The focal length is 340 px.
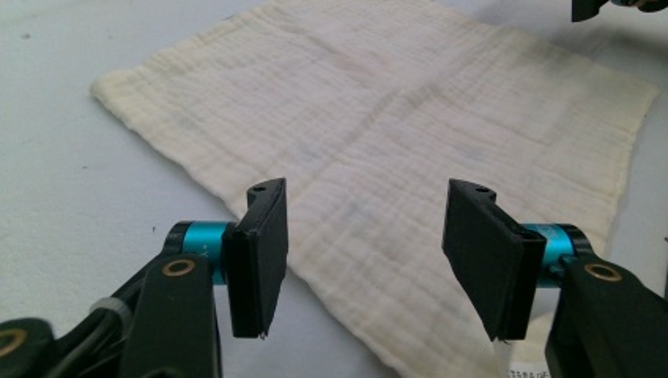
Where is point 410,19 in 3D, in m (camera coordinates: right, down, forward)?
(0.070, -0.155, 0.312)

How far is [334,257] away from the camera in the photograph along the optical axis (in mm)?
156

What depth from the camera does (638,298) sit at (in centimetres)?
6.0

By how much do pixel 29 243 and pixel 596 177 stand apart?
0.296m

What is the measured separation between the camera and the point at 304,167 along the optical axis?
0.189 meters

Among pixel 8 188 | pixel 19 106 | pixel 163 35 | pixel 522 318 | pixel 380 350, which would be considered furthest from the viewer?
pixel 163 35

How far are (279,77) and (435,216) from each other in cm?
14.5

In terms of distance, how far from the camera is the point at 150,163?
18.3 cm

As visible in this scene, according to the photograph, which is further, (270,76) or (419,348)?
(270,76)

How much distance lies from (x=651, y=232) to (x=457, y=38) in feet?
0.661

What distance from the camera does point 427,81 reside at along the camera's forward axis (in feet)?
0.822

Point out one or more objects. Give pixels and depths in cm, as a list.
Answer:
- cloth (393, 118): 22.0 cm

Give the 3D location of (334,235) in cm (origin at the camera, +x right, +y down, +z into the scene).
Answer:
(0.0, 2.2, 16.3)

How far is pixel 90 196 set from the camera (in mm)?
168

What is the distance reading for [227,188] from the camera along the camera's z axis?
176mm

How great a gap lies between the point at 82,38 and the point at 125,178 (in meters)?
0.158

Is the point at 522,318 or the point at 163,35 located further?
the point at 163,35

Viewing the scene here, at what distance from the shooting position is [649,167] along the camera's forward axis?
0.688 ft
